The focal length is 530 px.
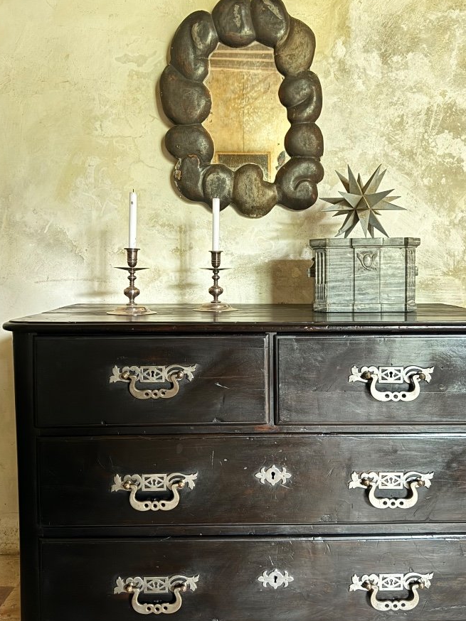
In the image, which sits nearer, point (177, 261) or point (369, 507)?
point (369, 507)

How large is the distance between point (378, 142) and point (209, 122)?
2.47ft

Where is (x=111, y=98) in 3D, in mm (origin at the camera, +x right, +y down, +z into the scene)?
(-538, -942, 2365)

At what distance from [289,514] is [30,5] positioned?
2.34m

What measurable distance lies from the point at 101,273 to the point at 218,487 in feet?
3.86

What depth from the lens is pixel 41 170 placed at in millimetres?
2390

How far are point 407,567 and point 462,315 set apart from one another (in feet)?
2.62

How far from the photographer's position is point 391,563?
1.63 m

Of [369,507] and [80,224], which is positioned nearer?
[369,507]

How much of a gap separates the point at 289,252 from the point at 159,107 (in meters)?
0.86

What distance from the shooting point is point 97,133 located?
237cm

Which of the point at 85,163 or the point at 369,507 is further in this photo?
the point at 85,163

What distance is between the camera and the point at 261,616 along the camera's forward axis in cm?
164

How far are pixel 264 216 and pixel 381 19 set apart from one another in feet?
3.34

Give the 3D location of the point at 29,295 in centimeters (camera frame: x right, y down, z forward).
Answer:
(-90, -7, 242)

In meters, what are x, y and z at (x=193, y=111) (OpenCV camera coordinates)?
(-0.17, -0.86, 2.29)

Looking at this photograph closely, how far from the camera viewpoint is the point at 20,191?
7.87 ft

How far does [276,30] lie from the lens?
2263mm

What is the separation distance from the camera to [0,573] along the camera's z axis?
7.69ft

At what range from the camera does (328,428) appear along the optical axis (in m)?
1.61

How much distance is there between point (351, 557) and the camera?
1628 millimetres
